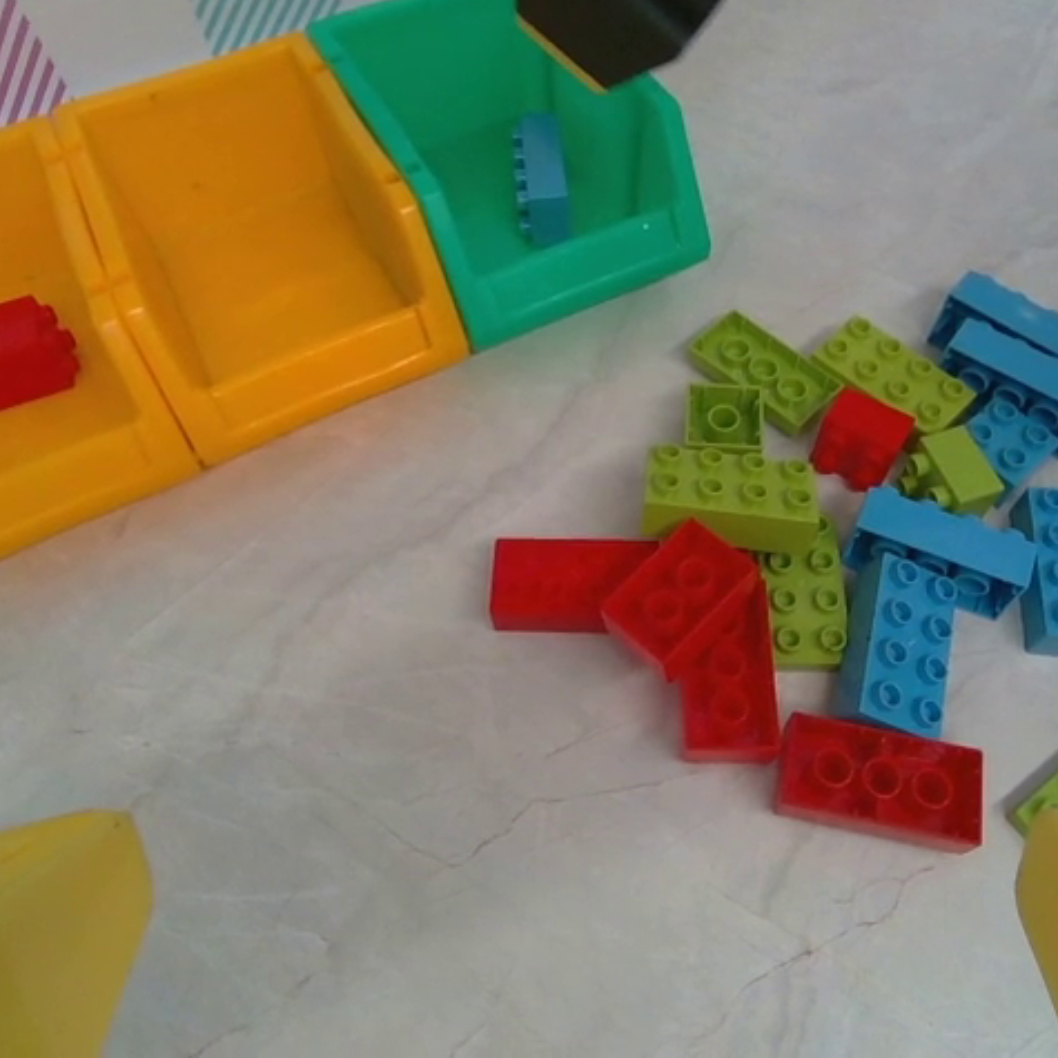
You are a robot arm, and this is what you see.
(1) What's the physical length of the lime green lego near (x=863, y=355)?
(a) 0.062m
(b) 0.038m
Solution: a
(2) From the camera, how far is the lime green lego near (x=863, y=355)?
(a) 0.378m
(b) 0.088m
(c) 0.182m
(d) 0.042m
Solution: a
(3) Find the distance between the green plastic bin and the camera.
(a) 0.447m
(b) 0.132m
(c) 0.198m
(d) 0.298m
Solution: a
